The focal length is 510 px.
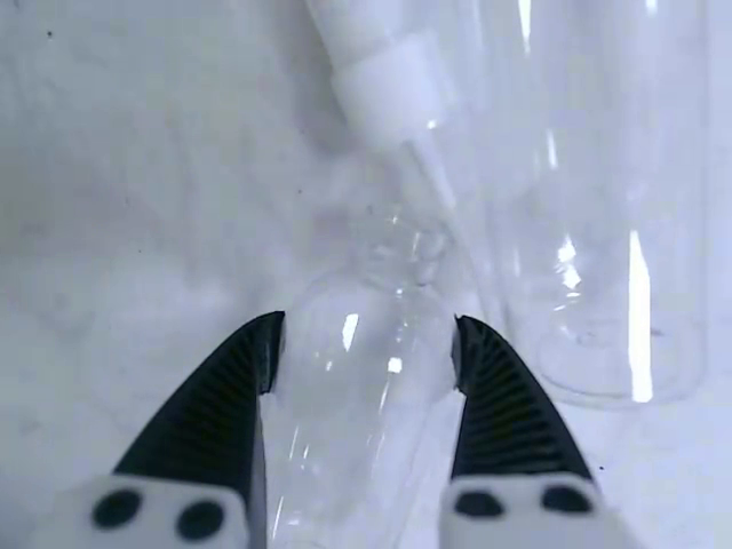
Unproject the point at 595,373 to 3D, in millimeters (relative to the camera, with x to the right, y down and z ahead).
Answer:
(60, 27, 141)

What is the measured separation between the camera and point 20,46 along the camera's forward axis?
11.2 cm

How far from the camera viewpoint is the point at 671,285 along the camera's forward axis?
0.13 m

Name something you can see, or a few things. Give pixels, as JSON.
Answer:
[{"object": "clear bottle", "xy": [367, 376]}]

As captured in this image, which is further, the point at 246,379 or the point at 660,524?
the point at 660,524

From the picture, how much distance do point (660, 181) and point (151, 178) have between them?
0.12 m

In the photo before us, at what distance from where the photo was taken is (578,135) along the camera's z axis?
0.12 m

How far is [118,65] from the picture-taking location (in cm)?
11.4

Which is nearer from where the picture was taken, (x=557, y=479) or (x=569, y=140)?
(x=557, y=479)

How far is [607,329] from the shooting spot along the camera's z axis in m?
0.14

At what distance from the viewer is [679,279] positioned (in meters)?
0.13

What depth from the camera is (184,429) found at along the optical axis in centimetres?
8.9

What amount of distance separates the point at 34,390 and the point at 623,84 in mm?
169

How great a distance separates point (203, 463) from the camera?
8.3 cm

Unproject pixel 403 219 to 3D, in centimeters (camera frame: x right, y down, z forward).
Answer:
(0.7, -1.4, 12.8)

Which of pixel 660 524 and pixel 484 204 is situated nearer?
pixel 484 204

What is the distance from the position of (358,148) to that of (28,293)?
0.09 metres

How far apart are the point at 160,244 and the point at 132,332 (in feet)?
0.09
